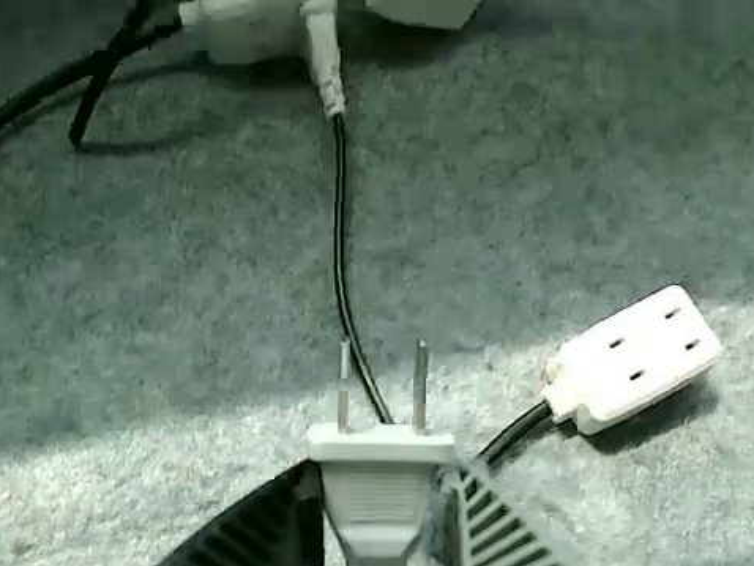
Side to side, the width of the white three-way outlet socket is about 31 millimetres.
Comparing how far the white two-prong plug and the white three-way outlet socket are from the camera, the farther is the white three-way outlet socket.
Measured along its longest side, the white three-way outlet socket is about 58 millimetres.
